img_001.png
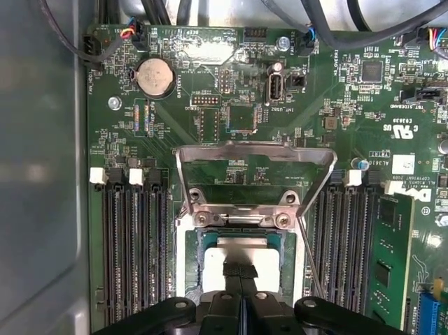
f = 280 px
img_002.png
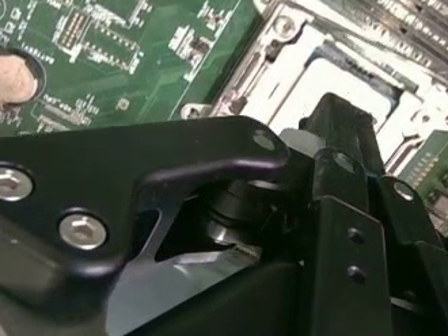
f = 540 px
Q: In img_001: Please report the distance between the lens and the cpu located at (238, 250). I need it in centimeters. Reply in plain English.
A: I'd estimate 15.8cm.
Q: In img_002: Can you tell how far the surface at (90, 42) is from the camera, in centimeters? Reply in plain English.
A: I'd say 21.9cm.
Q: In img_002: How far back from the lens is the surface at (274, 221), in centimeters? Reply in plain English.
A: 11.4cm from the camera.
